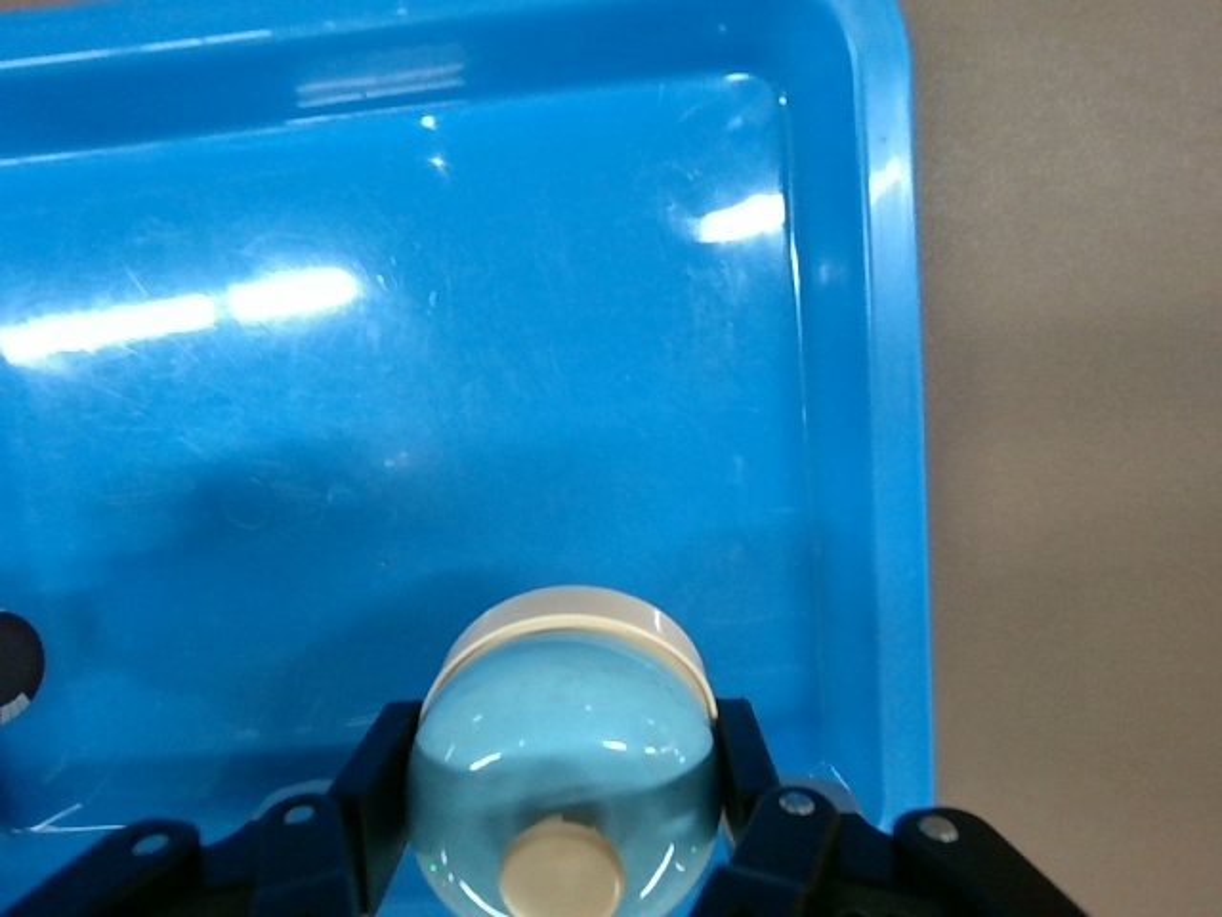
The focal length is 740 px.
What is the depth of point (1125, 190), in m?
0.204
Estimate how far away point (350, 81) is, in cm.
19.4
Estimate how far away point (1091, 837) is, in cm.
23.6
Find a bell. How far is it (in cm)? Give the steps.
Pixel: (566, 765)
Opposite edges: (413, 750), (715, 750)
Apparent span = 715 - 413 = 302 px
Real span ~ 5.3 cm
Distance = focal length * real span / apparent span = 740 * 5.3 / 302 = 13.0 cm
